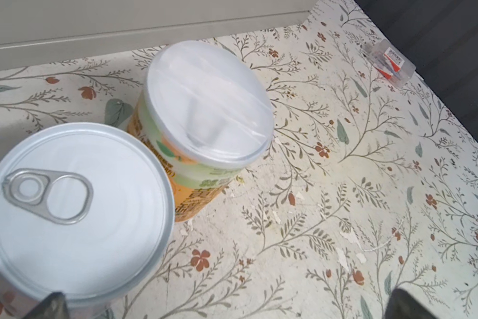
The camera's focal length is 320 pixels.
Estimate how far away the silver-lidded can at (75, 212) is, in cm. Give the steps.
Real size ~ 7.6 cm
Edges: (52, 126), (102, 311)
Size in the image = sqrt((102 - 52)**2 + (311 - 126)**2) = 192 px
Depth = focal length * real size / size in the image = 320 * 7.6 / 192 = 12.7 cm
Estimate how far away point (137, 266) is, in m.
0.134
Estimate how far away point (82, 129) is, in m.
0.151
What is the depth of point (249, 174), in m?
0.270
